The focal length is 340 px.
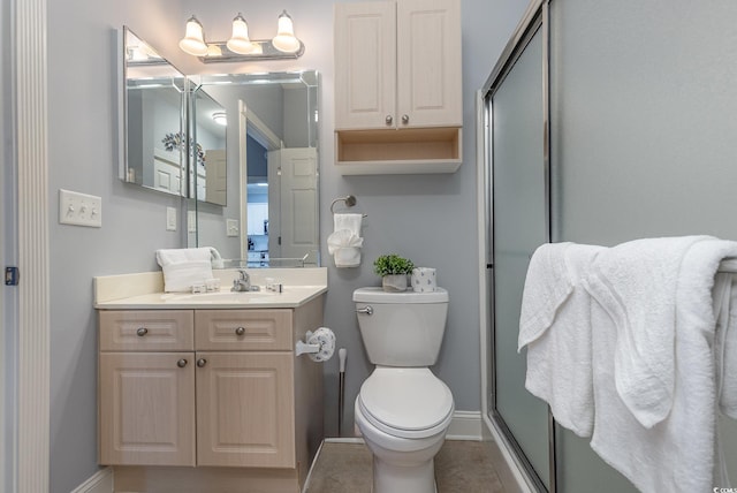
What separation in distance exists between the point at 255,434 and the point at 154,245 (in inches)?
39.4

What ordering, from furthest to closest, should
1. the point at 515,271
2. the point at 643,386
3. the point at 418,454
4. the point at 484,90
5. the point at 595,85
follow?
the point at 484,90 → the point at 515,271 → the point at 418,454 → the point at 595,85 → the point at 643,386

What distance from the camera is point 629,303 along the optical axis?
0.55 metres

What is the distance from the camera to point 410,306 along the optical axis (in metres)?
1.56

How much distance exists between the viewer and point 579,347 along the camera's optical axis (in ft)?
2.22

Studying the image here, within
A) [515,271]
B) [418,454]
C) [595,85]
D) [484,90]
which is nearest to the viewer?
[595,85]

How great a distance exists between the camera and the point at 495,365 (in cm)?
165

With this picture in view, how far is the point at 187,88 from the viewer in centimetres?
184

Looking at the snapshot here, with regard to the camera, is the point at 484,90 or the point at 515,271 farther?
the point at 484,90

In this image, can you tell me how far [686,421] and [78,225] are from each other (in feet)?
5.45

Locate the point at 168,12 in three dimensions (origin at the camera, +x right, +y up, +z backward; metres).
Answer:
(-1.04, 1.22, -1.75)

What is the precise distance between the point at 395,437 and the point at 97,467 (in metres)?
1.12

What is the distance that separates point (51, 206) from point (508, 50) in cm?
172

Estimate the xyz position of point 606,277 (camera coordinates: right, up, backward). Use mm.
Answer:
(433, -56, -612)

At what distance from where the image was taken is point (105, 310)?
125cm

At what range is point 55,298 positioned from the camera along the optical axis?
1.11 meters

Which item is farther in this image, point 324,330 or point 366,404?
point 324,330

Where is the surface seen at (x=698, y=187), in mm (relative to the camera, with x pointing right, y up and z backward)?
(562, 101, -573)

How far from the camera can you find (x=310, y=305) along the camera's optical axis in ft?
4.93

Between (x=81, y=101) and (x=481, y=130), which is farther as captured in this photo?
(x=481, y=130)

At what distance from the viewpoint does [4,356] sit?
0.97 meters

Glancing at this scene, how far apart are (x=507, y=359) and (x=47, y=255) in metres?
1.75

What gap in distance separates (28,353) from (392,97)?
161 centimetres
